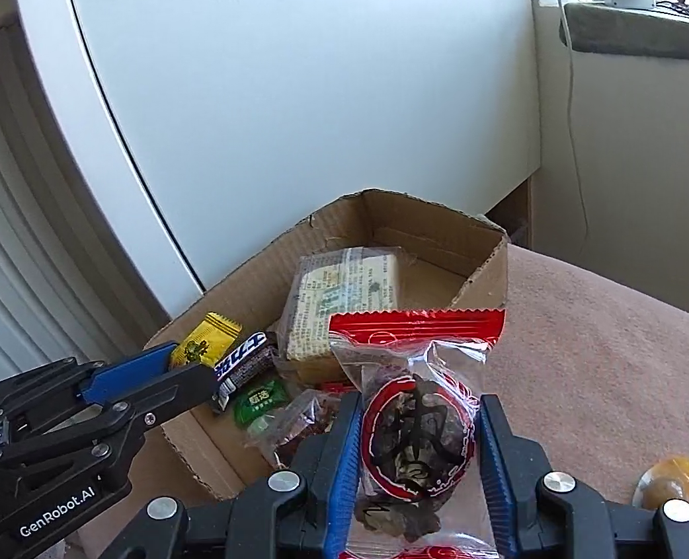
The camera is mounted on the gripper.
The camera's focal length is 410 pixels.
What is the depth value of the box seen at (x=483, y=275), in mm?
around 253 millimeters
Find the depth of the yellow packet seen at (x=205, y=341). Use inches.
around 7.4 inches
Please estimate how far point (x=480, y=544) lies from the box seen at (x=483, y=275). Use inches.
around 7.3 inches
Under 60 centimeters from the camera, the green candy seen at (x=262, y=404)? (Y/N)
Y
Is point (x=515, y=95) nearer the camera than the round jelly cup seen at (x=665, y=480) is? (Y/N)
N
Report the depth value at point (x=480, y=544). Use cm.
around 9.2 centimeters
